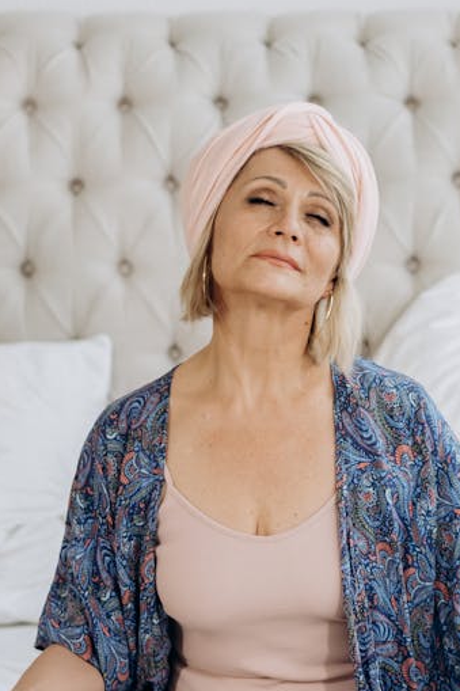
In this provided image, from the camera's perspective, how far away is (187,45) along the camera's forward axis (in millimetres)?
2753

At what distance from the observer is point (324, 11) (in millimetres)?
2829

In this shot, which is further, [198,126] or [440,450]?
[198,126]

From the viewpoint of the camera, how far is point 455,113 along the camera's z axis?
107 inches

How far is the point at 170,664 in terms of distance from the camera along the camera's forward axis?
1.84 m

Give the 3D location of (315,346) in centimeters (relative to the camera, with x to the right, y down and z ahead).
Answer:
(11, 0, 186)

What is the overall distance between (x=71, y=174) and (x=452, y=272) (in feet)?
2.32

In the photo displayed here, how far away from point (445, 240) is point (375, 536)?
1.08m

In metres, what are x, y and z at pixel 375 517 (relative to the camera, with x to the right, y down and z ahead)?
(0.17, 0.20, 1.73)

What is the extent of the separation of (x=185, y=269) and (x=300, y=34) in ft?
1.55

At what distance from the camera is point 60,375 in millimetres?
2569

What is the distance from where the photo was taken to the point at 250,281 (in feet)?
5.80

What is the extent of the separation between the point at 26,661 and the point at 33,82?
3.61 ft

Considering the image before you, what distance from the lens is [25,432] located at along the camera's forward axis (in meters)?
2.46

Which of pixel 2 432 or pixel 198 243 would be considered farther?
pixel 2 432

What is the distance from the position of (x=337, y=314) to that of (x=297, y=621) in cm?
38

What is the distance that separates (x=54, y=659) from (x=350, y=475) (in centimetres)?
41

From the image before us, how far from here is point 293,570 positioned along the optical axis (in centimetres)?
171

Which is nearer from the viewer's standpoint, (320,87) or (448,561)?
(448,561)

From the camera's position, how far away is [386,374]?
73.2 inches

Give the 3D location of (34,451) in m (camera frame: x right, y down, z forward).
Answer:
(-0.32, 0.17, 2.45)
